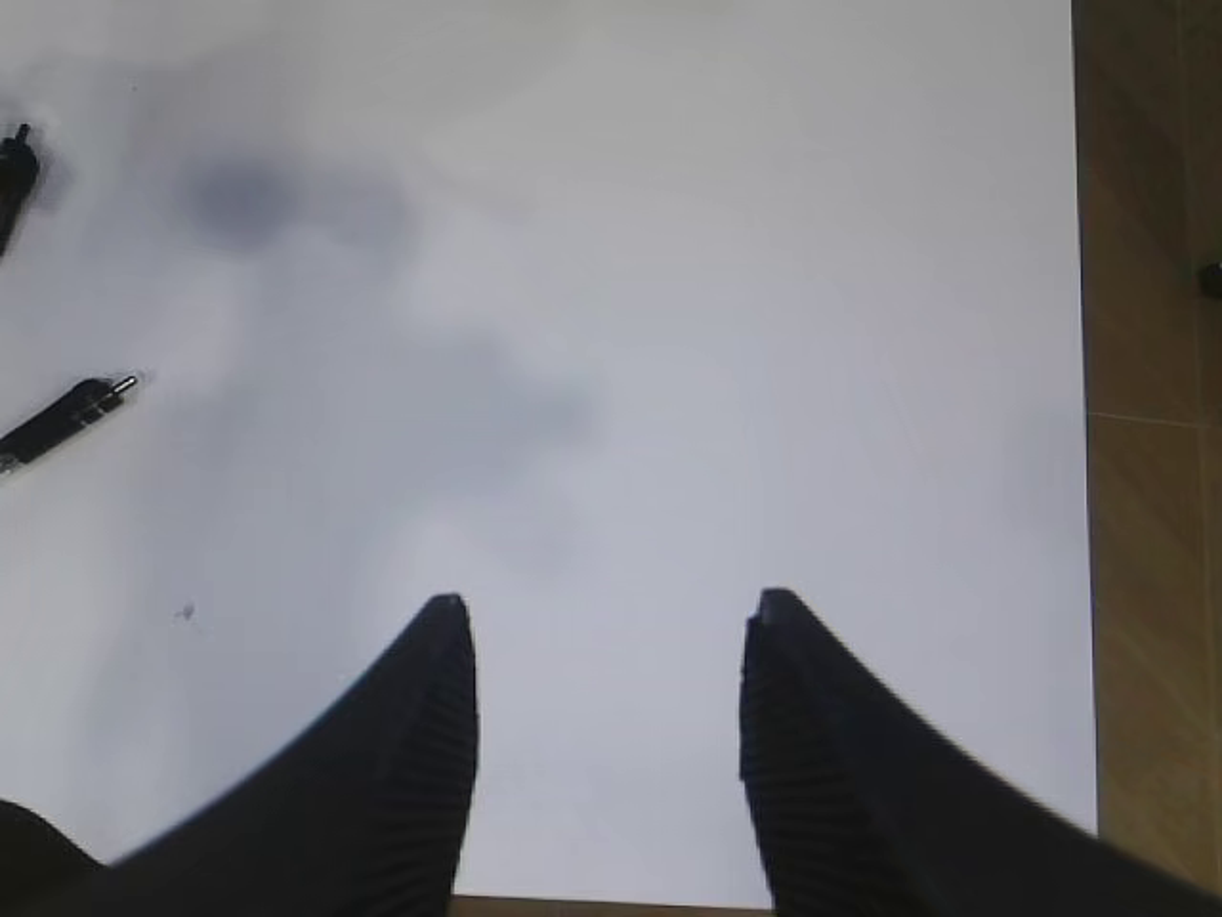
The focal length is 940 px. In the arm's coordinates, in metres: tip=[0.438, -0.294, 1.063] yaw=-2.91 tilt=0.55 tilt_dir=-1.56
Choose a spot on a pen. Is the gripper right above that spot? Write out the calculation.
Pen: at (90, 400)
Going straight down, the gripper lands at: (505, 555)
Error right in the image ~ -0.164 m
Error up in the image ~ 0.063 m
Image right, in the arm's axes = (cos(yaw), sin(yaw)) = (cos(-2.91), sin(-2.91)) = (-0.973, -0.230)
Image up, in the arm's axes = (-sin(yaw), cos(yaw)) = (0.230, -0.973)
Move = error right * image right + error up * image up = -0.164 * (-0.973, -0.230) + 0.063 * (0.230, -0.973) = (0.174, -0.024) m
Target = tip + move = (0.438, -0.294) + (0.174, -0.024) = (0.612, -0.318) m
Distance to move = sqrt(0.174**2 + (-0.024)**2) = 0.176 m
Lined up (within 0.02 m)? 0.176 >= 0.02, so no
